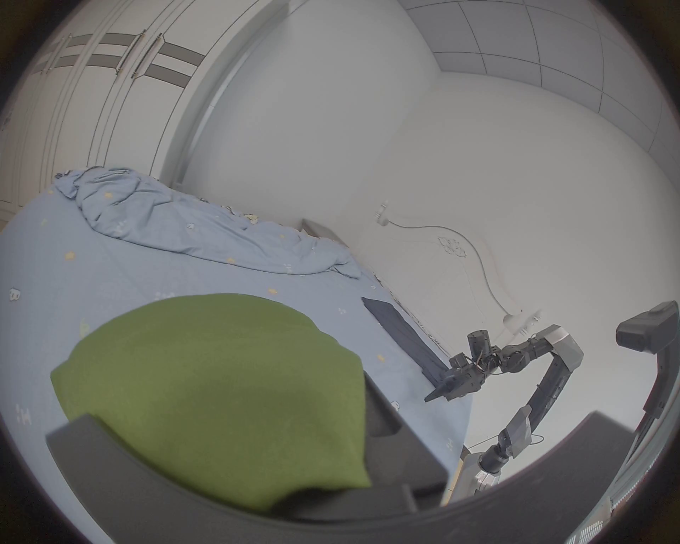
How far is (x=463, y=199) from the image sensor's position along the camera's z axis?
1.112 m

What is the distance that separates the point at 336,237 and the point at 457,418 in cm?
175.6

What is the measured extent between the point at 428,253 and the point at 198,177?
1.832m

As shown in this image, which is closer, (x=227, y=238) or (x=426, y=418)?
(x=426, y=418)

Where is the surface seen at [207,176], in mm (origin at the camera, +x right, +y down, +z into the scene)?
(-1034, -747, 1127)

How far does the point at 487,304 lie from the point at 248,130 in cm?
203.4

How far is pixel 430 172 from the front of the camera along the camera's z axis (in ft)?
4.309

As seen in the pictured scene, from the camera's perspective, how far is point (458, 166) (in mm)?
1146

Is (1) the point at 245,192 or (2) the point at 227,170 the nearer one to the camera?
(2) the point at 227,170

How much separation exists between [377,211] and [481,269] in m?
0.979

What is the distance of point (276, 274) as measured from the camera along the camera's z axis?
2.296 ft

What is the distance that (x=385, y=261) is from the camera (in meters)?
1.457

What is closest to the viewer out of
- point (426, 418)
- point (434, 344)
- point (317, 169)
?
point (426, 418)

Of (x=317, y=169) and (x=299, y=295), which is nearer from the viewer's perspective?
(x=299, y=295)

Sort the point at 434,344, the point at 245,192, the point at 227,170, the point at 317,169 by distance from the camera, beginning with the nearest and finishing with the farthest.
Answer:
the point at 434,344 → the point at 227,170 → the point at 245,192 → the point at 317,169

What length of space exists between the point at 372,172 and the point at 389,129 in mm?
533

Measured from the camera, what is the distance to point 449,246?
1.133 meters

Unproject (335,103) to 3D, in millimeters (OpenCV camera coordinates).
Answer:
(-47, -1464, 1233)

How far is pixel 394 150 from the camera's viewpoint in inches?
63.59

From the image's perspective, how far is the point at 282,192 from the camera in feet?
5.085

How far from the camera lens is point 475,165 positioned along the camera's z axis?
105.2cm

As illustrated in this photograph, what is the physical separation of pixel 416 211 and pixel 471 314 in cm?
86.0

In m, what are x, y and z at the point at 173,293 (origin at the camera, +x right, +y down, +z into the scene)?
(-0.401, 0.051, 0.341)
